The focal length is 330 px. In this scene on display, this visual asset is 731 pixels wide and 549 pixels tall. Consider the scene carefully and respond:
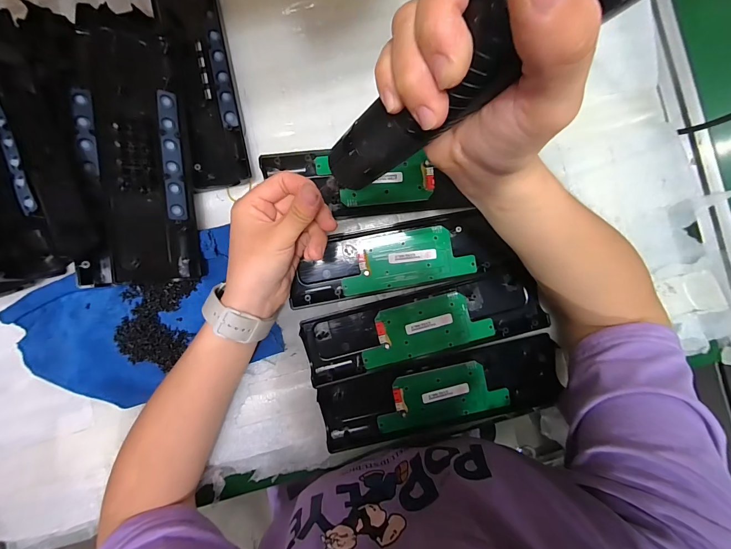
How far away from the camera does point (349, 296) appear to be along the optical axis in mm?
335

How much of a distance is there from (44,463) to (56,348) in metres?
0.122

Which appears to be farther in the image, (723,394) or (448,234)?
(723,394)

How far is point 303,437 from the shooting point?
337 millimetres

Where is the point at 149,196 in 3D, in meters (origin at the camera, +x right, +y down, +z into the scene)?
(-0.204, -0.074, 0.309)

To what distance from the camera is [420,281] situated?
13.29 inches

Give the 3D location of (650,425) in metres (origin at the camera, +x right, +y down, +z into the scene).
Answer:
(0.196, 0.104, 0.225)

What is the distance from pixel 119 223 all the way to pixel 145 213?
2.4 cm

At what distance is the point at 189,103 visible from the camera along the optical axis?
1.095ft

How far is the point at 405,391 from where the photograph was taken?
0.333m

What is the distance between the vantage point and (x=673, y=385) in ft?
0.754

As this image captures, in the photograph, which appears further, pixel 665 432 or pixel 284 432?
pixel 284 432

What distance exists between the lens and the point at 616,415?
9.26 inches

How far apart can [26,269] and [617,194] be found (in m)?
0.569

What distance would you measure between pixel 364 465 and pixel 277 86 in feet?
1.293

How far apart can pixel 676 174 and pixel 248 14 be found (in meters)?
0.484

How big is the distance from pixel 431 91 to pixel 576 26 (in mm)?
53

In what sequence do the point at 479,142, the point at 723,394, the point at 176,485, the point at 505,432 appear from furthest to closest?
the point at 505,432
the point at 723,394
the point at 176,485
the point at 479,142

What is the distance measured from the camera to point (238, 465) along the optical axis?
34.4 cm

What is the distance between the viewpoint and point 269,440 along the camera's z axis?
0.341 meters

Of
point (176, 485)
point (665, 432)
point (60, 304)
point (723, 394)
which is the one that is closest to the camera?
point (665, 432)

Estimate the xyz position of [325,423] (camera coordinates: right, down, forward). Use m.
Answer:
(-0.041, 0.153, 0.337)

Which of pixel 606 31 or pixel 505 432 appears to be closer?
pixel 606 31
